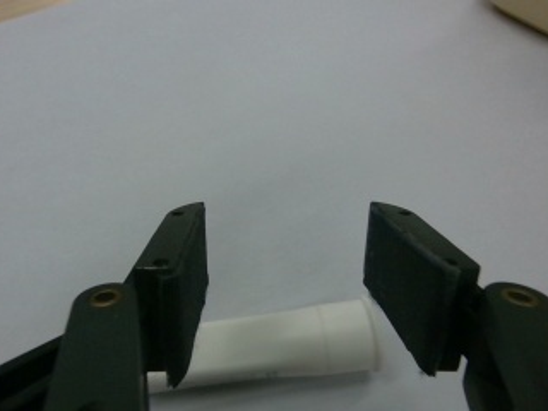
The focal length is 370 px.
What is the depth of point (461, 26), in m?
0.25
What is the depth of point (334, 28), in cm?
26.1
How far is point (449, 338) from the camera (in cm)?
7.3
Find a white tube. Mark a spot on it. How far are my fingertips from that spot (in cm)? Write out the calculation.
Where the fingertips would meet: pixel (288, 230), depth: about 11.4 cm
White tube: pixel (315, 339), depth: about 12.4 cm
Forward = object depth - fingertip depth = 12.4 - 11.4 = 1.0 cm
Right of the fingertips: about 1.0 cm
Down from the fingertips: about 3.8 cm
Distance = sqrt(forward^2 + right^2 + down^2) = sqrt(1.0^2 + 1.0^2 + 3.8^2) = 4.1 cm
